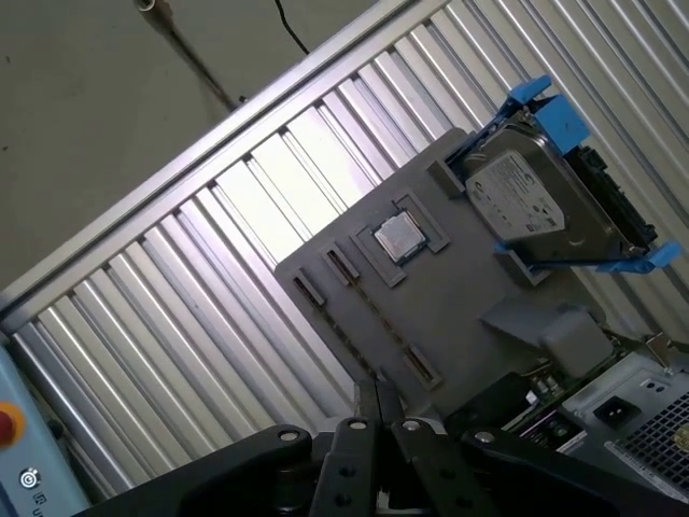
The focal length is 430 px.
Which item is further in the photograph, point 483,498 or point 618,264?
point 618,264

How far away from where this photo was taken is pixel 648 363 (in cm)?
36.1

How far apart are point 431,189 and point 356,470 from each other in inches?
12.03

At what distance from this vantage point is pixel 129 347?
1.231ft

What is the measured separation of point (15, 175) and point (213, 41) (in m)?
0.68

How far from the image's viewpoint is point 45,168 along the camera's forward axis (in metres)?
1.19

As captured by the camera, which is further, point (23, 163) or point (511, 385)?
point (23, 163)

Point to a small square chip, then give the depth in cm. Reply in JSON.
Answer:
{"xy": [398, 238], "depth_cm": 35.5}

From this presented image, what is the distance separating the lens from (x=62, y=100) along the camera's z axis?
1.18 m

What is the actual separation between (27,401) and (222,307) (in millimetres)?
169

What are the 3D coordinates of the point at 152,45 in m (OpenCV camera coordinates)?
(-0.535, -0.602, 1.169)

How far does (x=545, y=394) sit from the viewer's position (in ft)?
0.98

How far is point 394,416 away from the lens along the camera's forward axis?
0.13 meters

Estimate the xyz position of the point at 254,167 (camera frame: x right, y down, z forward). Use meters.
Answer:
(-0.080, -0.084, 0.375)

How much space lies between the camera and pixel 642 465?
0.865ft

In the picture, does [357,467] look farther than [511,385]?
No

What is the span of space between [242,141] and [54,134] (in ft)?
3.66

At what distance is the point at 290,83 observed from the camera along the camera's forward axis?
0.37m
